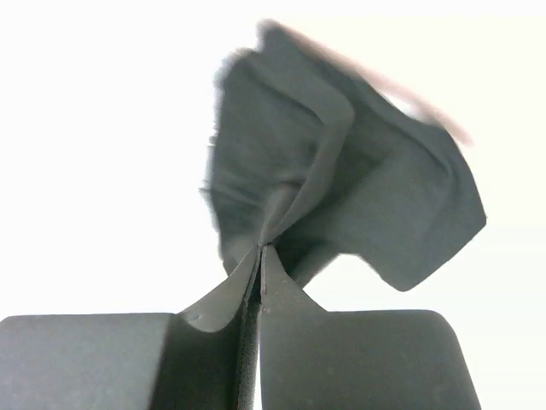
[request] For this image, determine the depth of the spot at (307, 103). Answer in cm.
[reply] 24.1 centimetres
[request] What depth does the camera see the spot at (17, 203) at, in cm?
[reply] 38.5 centimetres
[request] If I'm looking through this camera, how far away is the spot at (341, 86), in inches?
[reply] 9.3 inches
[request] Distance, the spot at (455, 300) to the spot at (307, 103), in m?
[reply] 0.211 metres
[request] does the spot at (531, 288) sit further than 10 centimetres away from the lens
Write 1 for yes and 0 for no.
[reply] 1
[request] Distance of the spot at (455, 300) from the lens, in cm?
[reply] 29.0 centimetres
